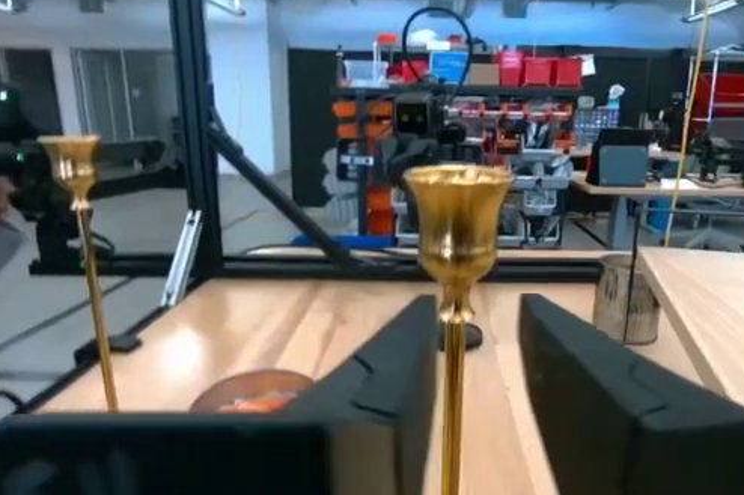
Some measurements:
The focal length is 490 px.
What distance lies between the gold holder at [460, 191] and the tips of the gripper, in inches?
about 1.1 in

